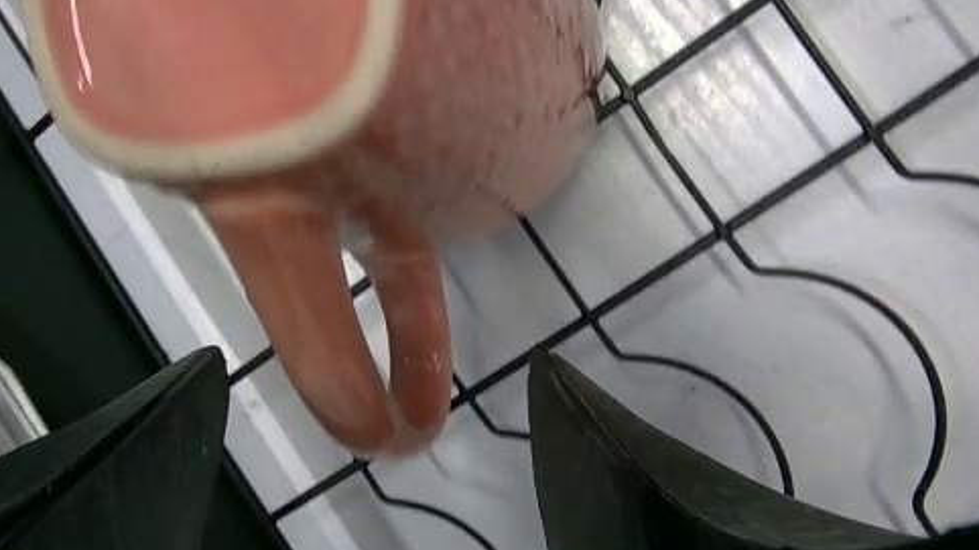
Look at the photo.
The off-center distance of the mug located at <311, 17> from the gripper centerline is 0.5 centimetres to the left.
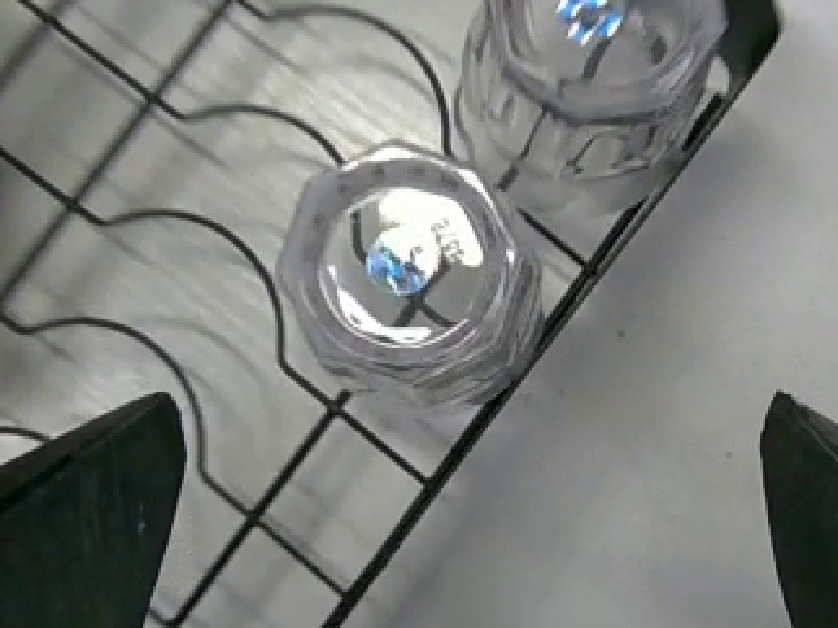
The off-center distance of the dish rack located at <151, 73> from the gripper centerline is 10.0 centimetres to the left.
